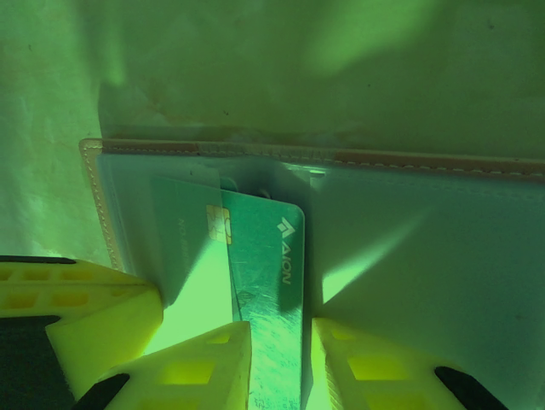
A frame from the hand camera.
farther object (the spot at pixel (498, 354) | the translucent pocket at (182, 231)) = translucent pocket at (182, 231)
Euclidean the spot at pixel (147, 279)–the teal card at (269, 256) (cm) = 6.2
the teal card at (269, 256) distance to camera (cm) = 8.8
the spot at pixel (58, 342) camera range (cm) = 8.7
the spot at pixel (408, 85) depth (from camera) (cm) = 6.8
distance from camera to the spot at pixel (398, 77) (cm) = 6.8
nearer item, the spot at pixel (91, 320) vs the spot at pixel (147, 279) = spot at pixel (91, 320)
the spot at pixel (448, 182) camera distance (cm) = 6.9
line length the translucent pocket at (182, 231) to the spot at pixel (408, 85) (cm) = 7.4
